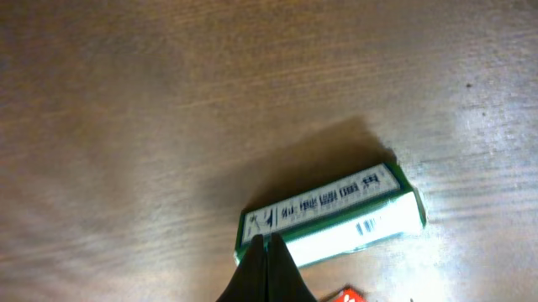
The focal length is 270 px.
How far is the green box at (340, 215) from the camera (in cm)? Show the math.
True size ≈ 9.2 cm
Endpoints: (236, 247), (418, 192)
Size in pixels = √((418 - 236)² + (247 - 192)²) = 190 px
Distance = focal length · true size / size in pixels = 270 · 9.2 / 190 = 13.1 cm
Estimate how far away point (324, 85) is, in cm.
12.8
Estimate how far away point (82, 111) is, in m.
0.134
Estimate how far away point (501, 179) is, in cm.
15.6
